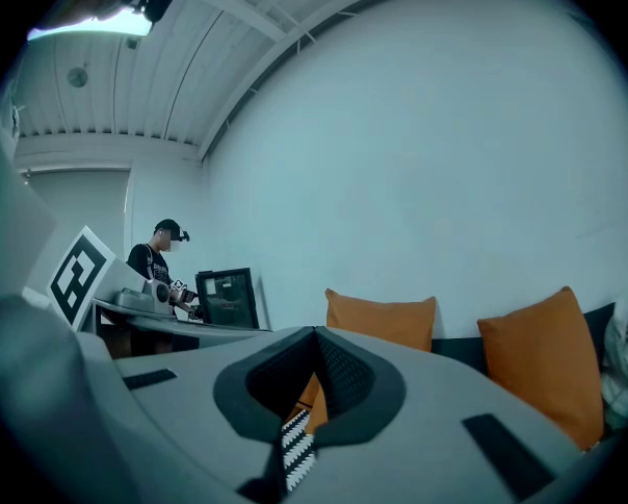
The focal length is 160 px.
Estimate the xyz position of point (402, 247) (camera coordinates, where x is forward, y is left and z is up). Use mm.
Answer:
(529, -328, 16)

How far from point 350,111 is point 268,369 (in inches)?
36.20

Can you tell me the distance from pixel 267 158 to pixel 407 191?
935 mm

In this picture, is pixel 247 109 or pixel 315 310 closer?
pixel 315 310

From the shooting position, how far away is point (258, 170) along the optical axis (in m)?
1.058

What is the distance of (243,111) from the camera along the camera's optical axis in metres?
1.222

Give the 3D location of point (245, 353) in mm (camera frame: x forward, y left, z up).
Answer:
(65, 33, -49)

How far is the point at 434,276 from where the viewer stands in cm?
46.5

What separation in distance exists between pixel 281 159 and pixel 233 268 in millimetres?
1063

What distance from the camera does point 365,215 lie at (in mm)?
611

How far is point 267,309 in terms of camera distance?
110.5cm

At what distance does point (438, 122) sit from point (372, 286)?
0.703 meters

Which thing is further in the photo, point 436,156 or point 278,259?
point 278,259

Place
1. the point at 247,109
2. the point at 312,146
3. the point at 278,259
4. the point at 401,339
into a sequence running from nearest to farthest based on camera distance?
the point at 401,339 → the point at 312,146 → the point at 278,259 → the point at 247,109

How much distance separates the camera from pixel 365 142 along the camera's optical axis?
571mm

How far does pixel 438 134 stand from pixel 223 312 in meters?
1.524

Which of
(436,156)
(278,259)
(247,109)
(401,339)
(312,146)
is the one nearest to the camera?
(401,339)

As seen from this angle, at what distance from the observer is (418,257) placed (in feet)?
1.630

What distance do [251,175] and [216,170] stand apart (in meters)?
0.930

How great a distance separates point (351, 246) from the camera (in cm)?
66.0

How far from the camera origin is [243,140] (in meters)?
1.204

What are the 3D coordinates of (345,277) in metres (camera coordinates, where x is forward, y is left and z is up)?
(0.689, -0.142, -0.115)

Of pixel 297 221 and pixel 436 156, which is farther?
pixel 297 221
